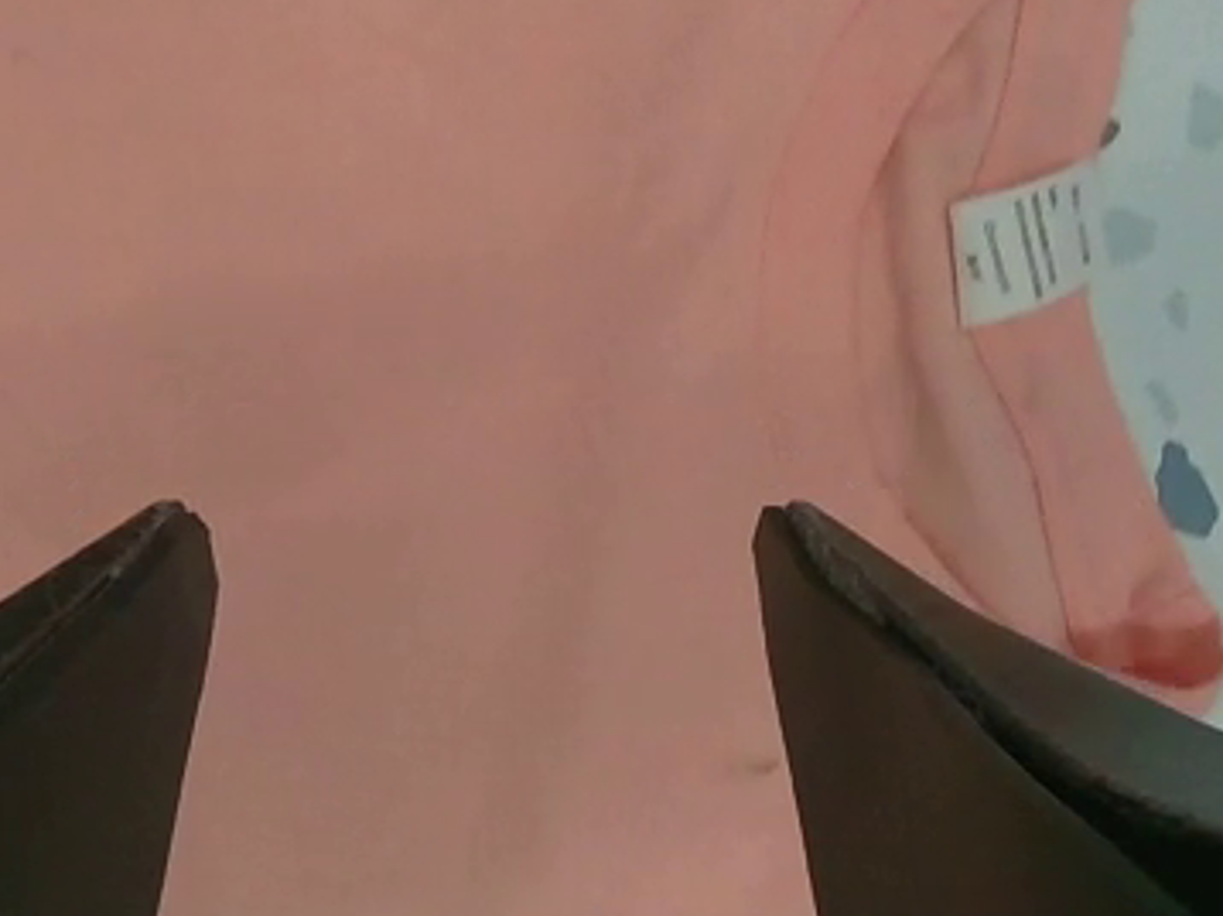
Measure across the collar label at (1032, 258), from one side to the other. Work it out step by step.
Physical size ≈ 2.5 cm
Edges: (1011, 190), (1047, 304)
Apparent size = sqrt((1047 - 1011)^2 + (304 - 190)^2) = 120 px
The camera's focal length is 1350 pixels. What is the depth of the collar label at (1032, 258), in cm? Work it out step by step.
Distance = focal length * physical size / apparent size = 1350 * 2.5 / 120 = 28.1 cm
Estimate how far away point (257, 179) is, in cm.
26.4
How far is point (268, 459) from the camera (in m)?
0.268
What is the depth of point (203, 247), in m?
0.264
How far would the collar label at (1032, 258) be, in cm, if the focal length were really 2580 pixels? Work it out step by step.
Distance = focal length * physical size / apparent size = 2580 * 2.5 / 120 = 53.8 cm
